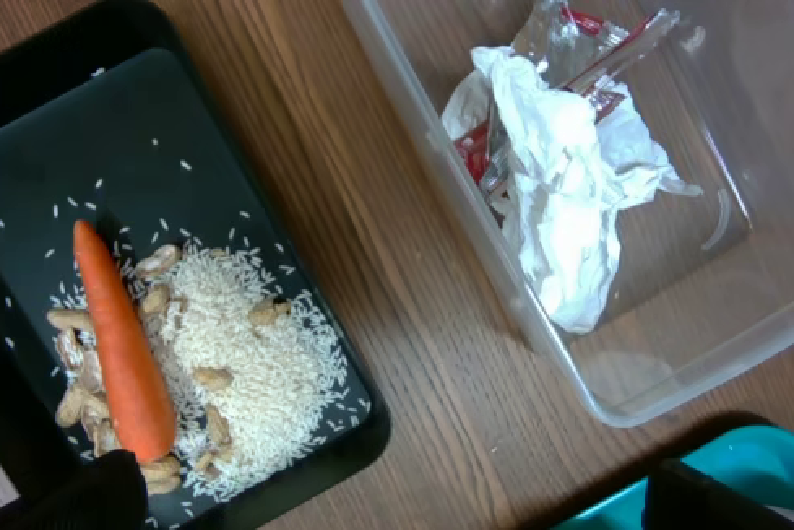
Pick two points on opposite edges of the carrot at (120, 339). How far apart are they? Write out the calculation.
Physical size ~ 13.5 cm
Edge pixels: (85, 221), (156, 459)
Size in pixels = sqrt((156 - 85)**2 + (459 - 221)**2) = 248 px
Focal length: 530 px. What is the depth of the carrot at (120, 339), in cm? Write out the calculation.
Depth = focal length * physical size / size in pixels = 530 * 13.5 / 248 = 28.9 cm
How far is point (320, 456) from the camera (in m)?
0.313
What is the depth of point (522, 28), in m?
0.308
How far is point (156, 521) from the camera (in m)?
0.310
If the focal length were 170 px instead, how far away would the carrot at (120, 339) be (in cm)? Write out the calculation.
Depth = focal length * physical size / size in pixels = 170 * 13.5 / 248 = 9.3 cm
